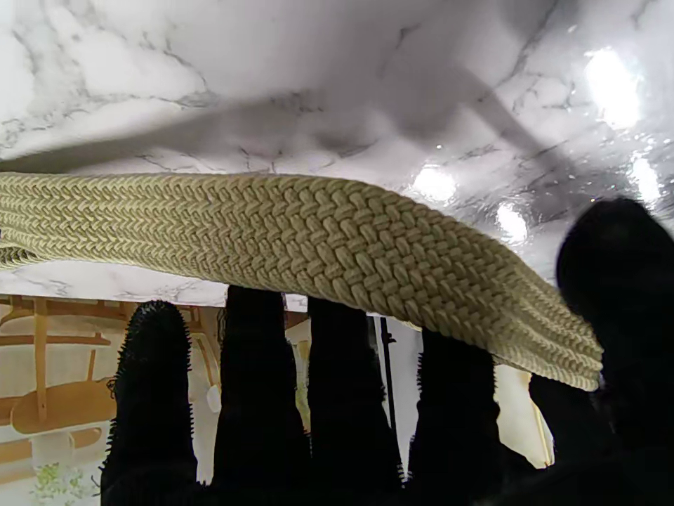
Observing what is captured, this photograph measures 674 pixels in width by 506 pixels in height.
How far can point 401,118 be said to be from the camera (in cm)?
15.8

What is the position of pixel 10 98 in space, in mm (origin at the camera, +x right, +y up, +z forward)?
(-107, 51, 127)

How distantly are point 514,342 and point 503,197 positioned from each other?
6.52 inches

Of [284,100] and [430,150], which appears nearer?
[284,100]

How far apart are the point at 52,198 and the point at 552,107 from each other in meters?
0.201

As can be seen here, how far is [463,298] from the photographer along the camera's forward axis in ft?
0.320

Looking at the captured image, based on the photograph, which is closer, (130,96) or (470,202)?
(130,96)

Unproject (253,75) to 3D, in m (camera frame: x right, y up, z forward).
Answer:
(-0.028, 0.059, 0.129)

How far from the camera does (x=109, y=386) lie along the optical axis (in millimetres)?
554

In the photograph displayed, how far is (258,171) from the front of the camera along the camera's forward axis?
189 millimetres

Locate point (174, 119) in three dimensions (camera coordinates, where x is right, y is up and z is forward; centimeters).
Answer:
(-6.1, 5.0, 14.5)

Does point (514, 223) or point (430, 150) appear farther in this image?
point (514, 223)

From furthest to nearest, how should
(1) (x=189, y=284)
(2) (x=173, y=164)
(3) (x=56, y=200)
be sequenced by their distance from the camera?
1. (1) (x=189, y=284)
2. (2) (x=173, y=164)
3. (3) (x=56, y=200)

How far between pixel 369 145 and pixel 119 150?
0.349 ft

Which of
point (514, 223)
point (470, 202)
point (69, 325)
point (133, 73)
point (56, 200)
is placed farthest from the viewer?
point (69, 325)

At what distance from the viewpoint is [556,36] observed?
12.4 cm

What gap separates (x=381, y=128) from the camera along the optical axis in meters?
0.164

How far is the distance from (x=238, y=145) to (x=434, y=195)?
0.124m

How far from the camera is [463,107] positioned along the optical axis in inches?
6.13

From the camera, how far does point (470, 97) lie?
14.9cm

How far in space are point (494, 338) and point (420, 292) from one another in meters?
0.029

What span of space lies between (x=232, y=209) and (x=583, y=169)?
21.0 centimetres

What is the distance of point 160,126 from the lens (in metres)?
0.149
